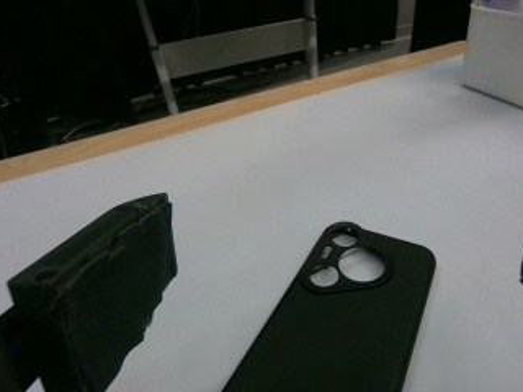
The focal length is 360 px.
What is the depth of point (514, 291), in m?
0.21
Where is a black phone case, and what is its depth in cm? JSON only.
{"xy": [334, 345], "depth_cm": 18.2}
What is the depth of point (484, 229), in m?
0.26
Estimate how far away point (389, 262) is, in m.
0.22
